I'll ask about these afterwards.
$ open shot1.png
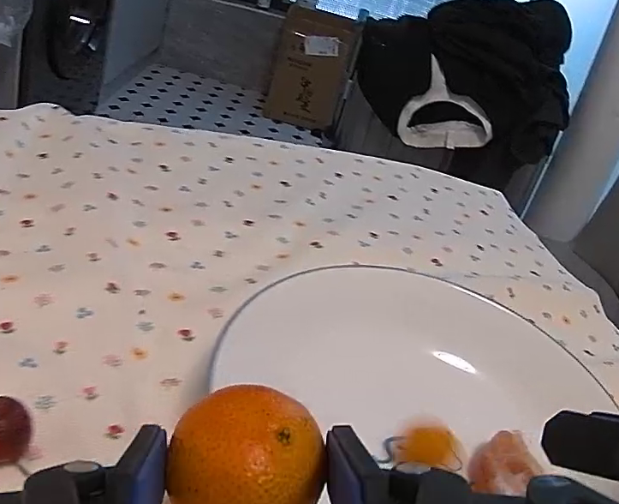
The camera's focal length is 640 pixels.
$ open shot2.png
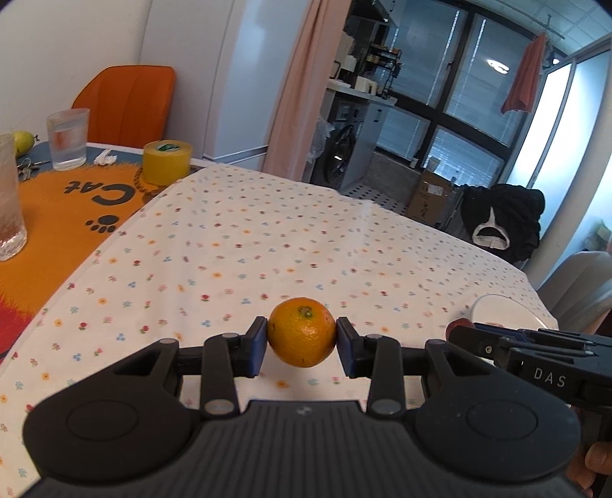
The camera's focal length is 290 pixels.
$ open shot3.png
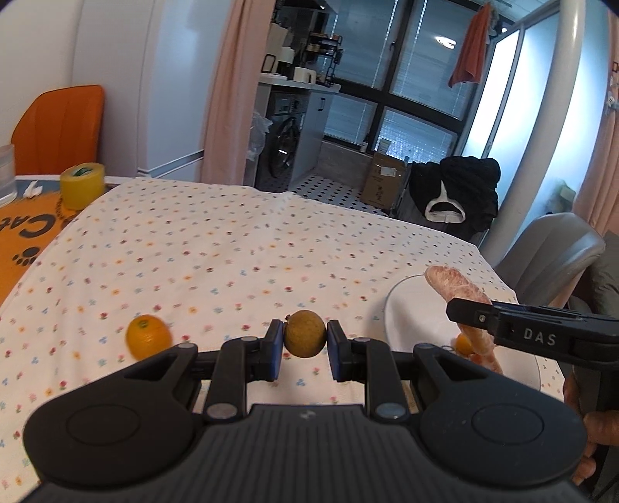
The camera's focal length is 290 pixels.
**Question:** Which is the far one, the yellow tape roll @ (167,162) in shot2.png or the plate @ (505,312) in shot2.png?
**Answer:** the yellow tape roll

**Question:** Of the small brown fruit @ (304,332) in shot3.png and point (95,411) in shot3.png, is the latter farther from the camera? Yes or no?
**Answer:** no

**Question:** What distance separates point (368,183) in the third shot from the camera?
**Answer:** 244.8 cm

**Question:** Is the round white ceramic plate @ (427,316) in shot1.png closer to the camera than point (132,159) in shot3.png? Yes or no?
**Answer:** yes

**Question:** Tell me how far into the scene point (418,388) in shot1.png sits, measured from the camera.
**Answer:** 30.4 cm

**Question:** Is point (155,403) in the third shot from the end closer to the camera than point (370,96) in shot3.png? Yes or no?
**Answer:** yes

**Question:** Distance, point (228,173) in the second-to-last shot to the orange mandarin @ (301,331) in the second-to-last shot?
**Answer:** 39.7 cm

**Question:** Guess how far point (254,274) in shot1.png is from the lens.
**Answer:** 35.7 cm

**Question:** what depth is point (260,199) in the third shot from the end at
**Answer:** 43.7 cm

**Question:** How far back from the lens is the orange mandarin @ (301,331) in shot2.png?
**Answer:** 13.4 cm

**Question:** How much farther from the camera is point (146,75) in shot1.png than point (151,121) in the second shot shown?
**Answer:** 184.3 cm

